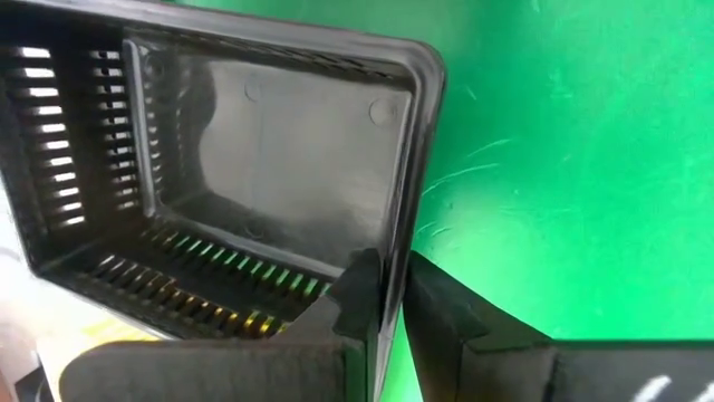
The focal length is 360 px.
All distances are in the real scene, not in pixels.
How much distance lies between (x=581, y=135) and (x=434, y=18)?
6.3 centimetres

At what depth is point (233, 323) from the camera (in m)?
0.134

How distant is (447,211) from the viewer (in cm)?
14.3

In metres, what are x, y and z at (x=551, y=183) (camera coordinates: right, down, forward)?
(0.067, -0.007, 0.126)

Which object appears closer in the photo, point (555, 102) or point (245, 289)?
point (555, 102)

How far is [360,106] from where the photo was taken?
0.446ft

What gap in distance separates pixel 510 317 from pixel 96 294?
0.485 feet

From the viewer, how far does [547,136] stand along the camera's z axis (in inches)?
4.80

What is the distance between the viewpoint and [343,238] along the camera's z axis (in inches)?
6.23

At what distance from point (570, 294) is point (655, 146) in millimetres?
59

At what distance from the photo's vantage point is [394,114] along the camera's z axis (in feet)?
0.433

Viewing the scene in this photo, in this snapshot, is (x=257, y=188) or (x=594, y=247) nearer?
(x=594, y=247)

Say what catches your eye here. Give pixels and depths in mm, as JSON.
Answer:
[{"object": "black basket", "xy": [268, 145], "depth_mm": 157}]

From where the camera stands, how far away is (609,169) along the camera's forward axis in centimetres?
11.9

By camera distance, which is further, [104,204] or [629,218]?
[104,204]

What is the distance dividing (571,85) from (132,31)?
0.575 feet

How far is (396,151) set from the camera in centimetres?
13.6

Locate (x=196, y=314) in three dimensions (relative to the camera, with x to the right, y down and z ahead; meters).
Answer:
(-0.061, 0.041, 0.135)
